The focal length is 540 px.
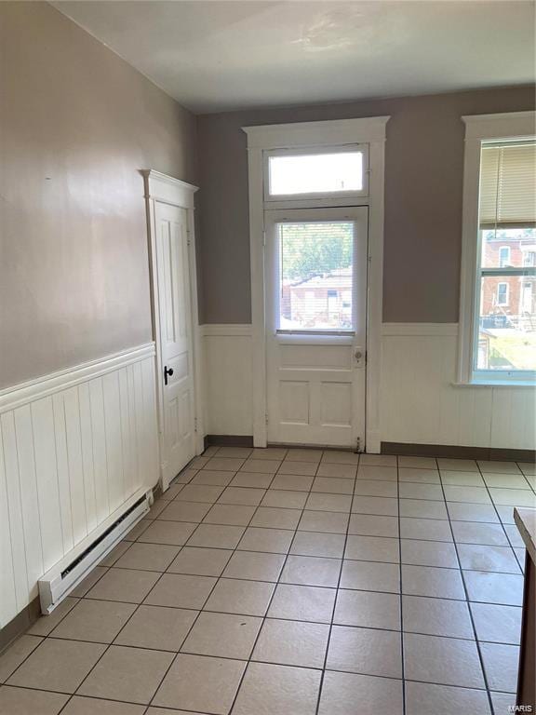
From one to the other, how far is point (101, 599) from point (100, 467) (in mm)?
699

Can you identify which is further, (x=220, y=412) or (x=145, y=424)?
(x=220, y=412)

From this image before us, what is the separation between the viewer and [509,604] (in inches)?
97.7

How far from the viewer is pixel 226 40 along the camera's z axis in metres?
2.97

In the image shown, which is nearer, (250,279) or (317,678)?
(317,678)

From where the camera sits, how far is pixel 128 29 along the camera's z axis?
2.81 m

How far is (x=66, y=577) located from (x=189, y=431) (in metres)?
1.89

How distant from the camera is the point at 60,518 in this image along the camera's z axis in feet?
8.60

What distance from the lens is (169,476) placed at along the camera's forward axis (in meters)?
3.97

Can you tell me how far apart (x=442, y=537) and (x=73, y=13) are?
3386 mm

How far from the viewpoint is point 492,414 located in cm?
424

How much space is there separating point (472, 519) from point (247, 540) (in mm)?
1405

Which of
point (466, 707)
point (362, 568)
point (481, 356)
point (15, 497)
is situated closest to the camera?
point (466, 707)

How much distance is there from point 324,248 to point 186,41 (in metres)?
1.84

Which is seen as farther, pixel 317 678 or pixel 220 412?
pixel 220 412

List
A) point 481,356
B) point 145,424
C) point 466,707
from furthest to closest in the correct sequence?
point 481,356 > point 145,424 > point 466,707

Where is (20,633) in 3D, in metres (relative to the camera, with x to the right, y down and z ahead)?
(-1.08, 1.20, 2.34)

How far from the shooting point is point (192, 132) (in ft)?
14.2

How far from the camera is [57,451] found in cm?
259

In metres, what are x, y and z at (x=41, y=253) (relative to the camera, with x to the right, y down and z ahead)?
(-1.03, -0.47, 2.45)

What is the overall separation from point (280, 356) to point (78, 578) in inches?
95.8

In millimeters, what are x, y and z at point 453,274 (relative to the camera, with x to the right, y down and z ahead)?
(1434, -643, 4152)

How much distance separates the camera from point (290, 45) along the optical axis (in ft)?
10.0
